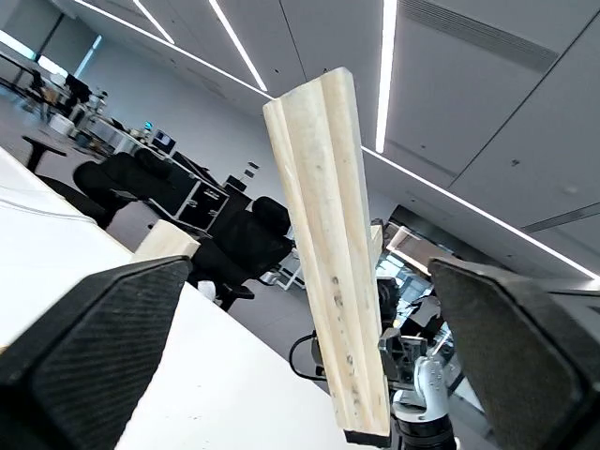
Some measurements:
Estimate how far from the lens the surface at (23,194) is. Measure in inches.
~27 in
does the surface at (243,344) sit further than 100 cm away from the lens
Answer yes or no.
no
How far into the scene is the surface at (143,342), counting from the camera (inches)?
~3 in
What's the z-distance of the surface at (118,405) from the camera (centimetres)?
~6 cm
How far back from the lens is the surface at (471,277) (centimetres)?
~7 cm
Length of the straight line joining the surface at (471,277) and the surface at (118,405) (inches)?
~3 in
